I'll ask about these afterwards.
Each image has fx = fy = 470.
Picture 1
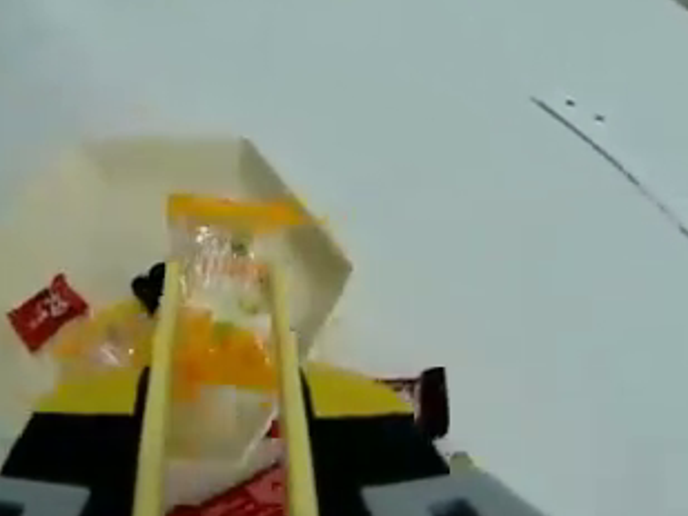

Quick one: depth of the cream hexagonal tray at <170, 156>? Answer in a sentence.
I'd say 28 cm.
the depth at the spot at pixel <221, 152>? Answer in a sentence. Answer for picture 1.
Its depth is about 28 cm.
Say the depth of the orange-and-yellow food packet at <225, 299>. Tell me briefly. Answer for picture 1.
Depth: 15 cm.
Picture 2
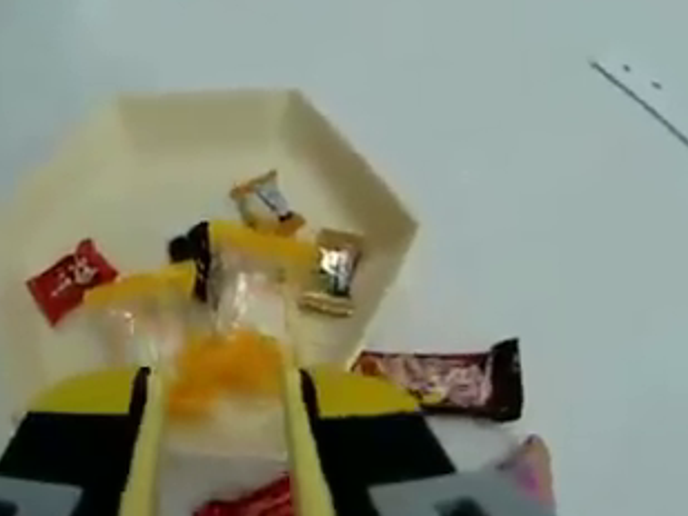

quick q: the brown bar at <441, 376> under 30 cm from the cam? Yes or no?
Yes.
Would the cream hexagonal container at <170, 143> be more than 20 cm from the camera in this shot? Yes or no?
Yes.
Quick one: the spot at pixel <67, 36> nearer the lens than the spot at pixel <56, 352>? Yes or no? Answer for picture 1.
No.
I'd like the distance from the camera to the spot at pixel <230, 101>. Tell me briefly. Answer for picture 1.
About 35 cm.
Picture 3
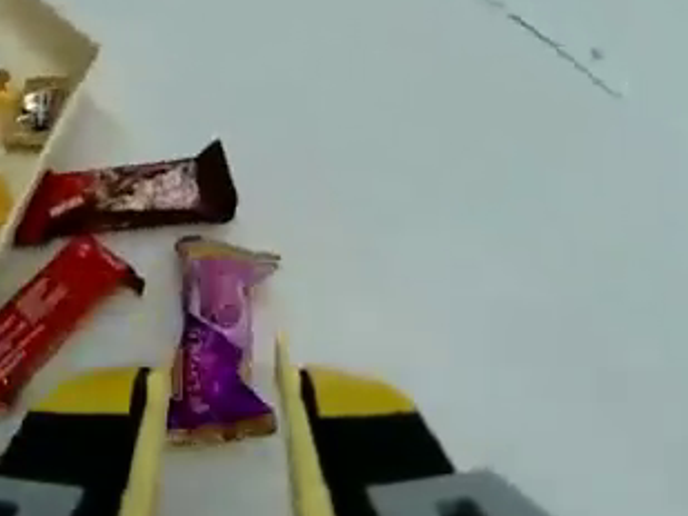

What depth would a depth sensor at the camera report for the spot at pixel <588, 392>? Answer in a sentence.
It's about 21 cm away.
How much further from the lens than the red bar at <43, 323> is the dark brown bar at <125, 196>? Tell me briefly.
Close to 3 cm.
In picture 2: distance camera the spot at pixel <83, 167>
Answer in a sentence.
It's about 24 cm away.
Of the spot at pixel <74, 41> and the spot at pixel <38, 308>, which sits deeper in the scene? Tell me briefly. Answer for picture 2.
the spot at pixel <74, 41>
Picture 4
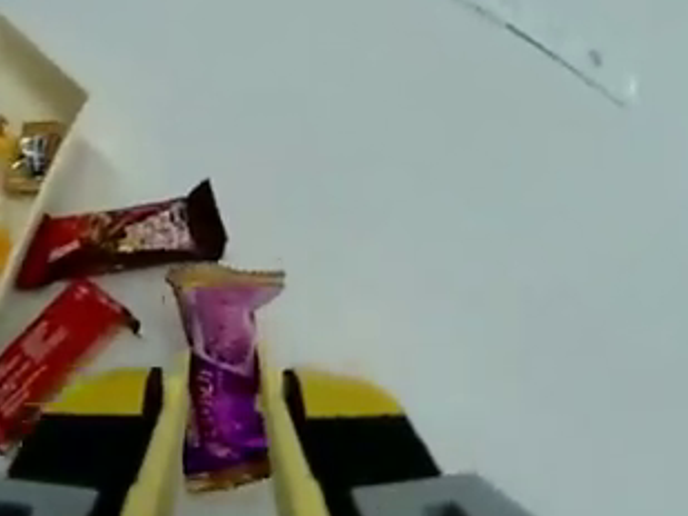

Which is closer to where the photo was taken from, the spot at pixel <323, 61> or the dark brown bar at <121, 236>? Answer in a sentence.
The closer one is the dark brown bar at <121, 236>.
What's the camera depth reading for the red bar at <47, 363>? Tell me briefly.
Estimated at 16 cm.
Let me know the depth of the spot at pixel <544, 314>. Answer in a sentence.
I'd estimate 22 cm.
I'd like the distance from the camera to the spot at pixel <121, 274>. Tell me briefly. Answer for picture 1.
Roughly 25 cm.
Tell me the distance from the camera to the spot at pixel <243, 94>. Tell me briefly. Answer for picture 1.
Around 36 cm.
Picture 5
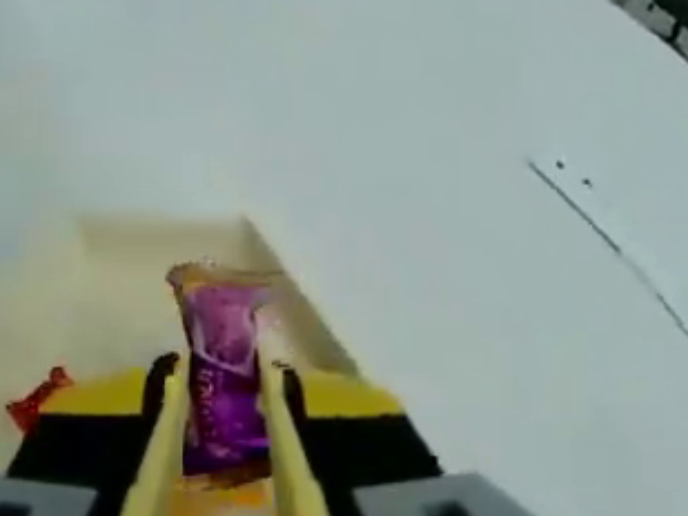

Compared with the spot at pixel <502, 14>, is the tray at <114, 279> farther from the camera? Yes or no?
No.
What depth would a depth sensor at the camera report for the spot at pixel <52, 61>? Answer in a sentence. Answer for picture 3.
The camera is 19 cm from the spot at pixel <52, 61>.
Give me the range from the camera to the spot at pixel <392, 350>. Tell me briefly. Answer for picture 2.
Close to 22 cm.
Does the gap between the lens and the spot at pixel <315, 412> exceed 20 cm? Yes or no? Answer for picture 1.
No.
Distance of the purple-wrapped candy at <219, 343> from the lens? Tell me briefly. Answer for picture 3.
15 cm or so.
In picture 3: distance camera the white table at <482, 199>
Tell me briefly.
24 cm or so.
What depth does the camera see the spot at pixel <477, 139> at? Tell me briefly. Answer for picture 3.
Maybe 25 cm.
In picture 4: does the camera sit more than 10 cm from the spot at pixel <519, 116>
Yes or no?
Yes.
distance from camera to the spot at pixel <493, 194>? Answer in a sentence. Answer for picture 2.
The camera is 27 cm from the spot at pixel <493, 194>.
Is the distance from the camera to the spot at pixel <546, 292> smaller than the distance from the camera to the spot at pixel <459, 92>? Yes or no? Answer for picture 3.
Yes.
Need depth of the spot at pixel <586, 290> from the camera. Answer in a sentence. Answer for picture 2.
I'd estimate 24 cm.
